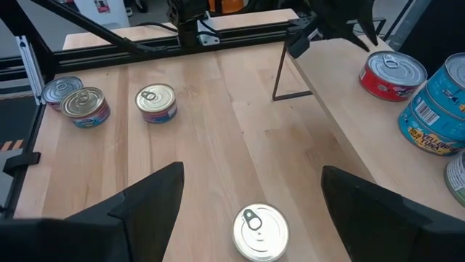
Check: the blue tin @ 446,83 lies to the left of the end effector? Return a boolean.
False
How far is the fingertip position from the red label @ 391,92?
0.331 m.
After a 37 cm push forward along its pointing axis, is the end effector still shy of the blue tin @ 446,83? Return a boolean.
False
